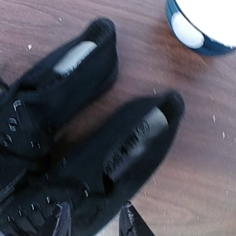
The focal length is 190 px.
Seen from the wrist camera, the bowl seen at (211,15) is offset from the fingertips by 12.4cm right.
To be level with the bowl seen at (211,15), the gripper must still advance 11.9cm.
